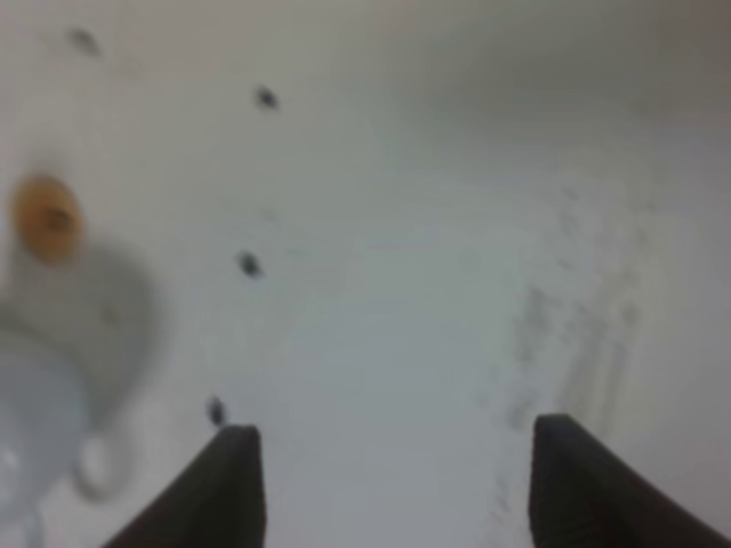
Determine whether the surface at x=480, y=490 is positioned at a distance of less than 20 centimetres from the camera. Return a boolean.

false

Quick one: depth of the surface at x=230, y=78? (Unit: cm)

The camera is 27.3 centimetres from the surface at x=230, y=78.

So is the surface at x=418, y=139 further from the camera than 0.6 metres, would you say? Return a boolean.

false

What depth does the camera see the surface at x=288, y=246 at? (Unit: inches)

I'd say 10.9 inches.

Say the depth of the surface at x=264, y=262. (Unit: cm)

Close to 27.8 centimetres.

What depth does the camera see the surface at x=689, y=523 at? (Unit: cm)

The surface at x=689, y=523 sits about 8.2 centimetres away.

